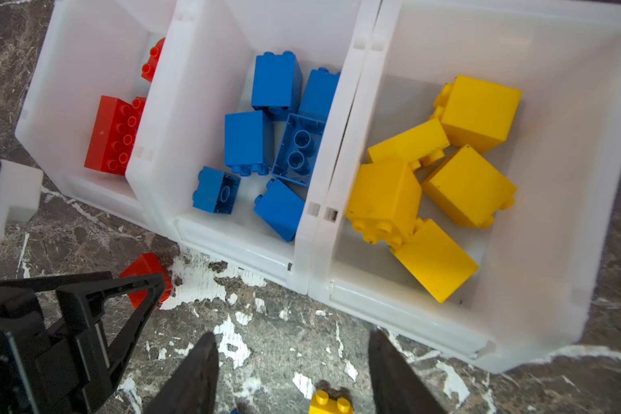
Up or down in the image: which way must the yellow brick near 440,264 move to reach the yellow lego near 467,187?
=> up
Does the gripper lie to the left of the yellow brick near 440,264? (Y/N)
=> Y
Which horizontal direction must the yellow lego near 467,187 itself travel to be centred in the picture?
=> left
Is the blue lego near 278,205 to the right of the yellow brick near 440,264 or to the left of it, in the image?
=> left
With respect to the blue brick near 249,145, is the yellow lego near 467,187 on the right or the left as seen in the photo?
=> right
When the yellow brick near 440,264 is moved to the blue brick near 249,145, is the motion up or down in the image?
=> up
